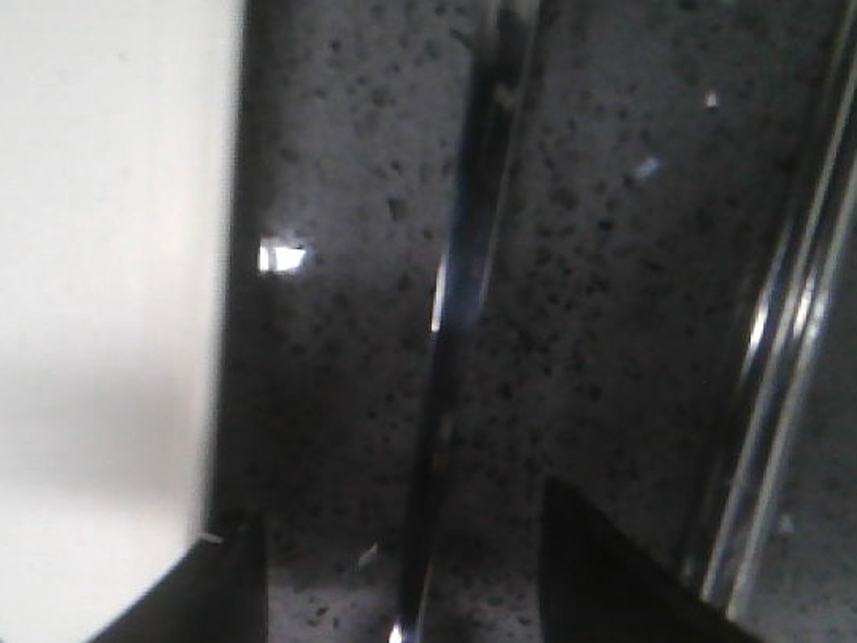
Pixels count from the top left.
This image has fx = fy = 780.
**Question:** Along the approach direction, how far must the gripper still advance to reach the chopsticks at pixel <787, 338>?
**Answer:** 0.016 meters

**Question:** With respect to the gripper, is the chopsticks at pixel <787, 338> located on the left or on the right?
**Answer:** right

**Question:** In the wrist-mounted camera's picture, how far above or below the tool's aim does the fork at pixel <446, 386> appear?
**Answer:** up: 0.022 meters

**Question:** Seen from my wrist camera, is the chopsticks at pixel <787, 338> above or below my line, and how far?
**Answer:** up: 0.030 meters

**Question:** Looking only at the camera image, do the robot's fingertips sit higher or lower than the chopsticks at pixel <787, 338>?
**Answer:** lower

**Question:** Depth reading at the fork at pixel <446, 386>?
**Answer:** 0.124 meters

